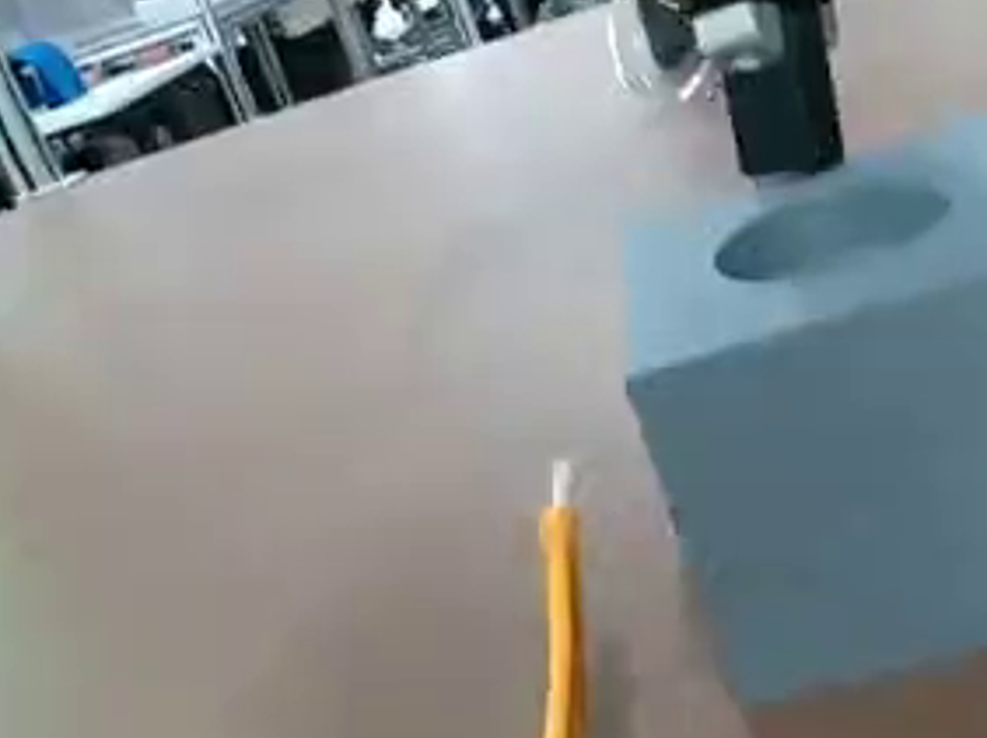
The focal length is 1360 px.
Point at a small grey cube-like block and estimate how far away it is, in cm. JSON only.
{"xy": [883, 379], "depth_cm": 24.4}
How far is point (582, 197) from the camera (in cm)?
70.9
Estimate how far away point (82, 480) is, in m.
0.550
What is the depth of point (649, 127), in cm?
80.4
